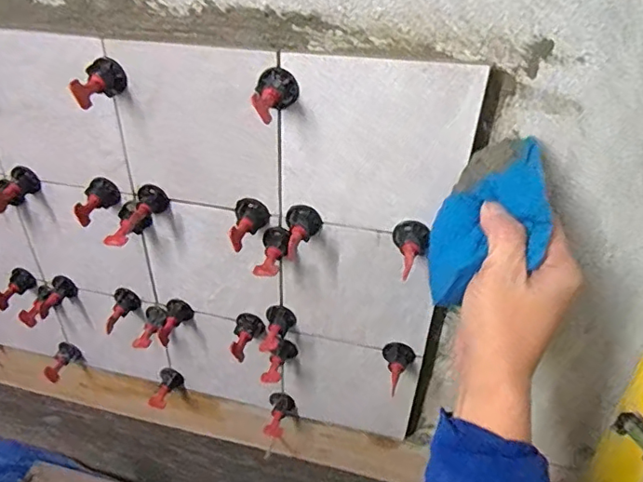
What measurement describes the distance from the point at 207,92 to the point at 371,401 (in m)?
0.39

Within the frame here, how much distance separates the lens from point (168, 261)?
544 millimetres

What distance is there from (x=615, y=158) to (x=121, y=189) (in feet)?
1.39

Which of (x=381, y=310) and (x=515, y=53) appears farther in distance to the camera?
(x=381, y=310)

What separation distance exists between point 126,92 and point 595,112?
0.36 metres

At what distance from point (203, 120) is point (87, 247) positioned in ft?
0.77

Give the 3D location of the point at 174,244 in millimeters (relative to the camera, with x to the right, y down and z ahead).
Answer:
(-153, 3, 529)

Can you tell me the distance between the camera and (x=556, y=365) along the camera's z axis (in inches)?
21.41

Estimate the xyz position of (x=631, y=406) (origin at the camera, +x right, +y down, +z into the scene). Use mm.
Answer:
(287, 154, 519)

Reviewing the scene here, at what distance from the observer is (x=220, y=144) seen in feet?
1.48

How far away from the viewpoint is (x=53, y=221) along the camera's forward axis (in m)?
0.55

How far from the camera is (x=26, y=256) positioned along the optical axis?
0.60m

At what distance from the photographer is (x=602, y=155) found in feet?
1.34

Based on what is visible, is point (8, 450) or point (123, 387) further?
point (8, 450)

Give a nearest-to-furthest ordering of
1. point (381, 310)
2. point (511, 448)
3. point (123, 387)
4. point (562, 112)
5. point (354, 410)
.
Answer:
point (511, 448) < point (562, 112) < point (381, 310) < point (354, 410) < point (123, 387)

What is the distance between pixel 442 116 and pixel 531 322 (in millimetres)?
157

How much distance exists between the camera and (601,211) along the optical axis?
43.3 centimetres

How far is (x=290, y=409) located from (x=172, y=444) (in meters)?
0.29

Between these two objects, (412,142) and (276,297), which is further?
(276,297)

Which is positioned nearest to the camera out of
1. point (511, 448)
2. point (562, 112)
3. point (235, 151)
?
point (511, 448)

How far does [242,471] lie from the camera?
0.82 metres

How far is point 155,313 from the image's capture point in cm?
59.8

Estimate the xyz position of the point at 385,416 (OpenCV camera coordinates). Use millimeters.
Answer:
(72, 202, 612)
